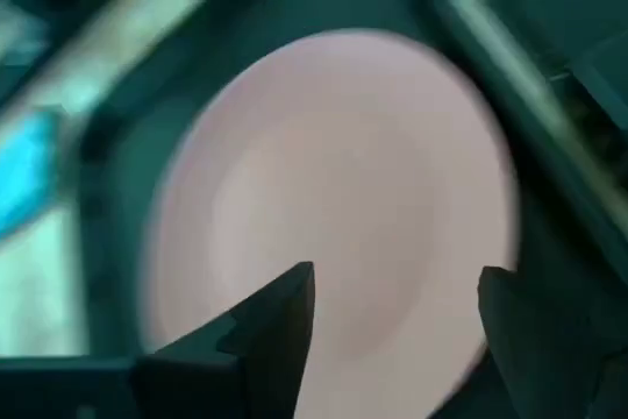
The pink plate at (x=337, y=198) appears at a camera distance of 235 mm.
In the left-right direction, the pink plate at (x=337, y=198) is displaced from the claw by 26 mm to the left.
